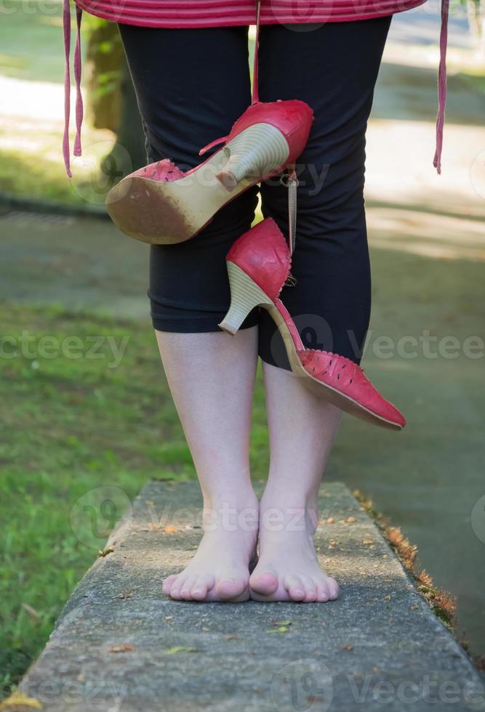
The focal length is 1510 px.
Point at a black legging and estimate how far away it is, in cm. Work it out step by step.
Pixel: (326, 170)
Edge pixels: (244, 27), (288, 367)
Apparent size = sqrt((288 - 244)^2 + (367 - 27)^2) = 343 px
Physical size: about 35.7 cm
Distance = focal length * physical size / apparent size = 1510 * 35.7 / 343 = 157.2 cm
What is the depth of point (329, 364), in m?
1.55
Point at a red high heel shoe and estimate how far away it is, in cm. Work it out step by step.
Pixel: (313, 365)
Edge pixels: (233, 244), (390, 429)
Apparent size = sqrt((390 - 233)^2 + (429 - 244)^2) = 243 px
Physical size: about 24.9 cm
Distance = focal length * physical size / apparent size = 1510 * 24.9 / 243 = 154.7 cm
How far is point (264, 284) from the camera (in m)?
1.55
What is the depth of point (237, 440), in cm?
160.4
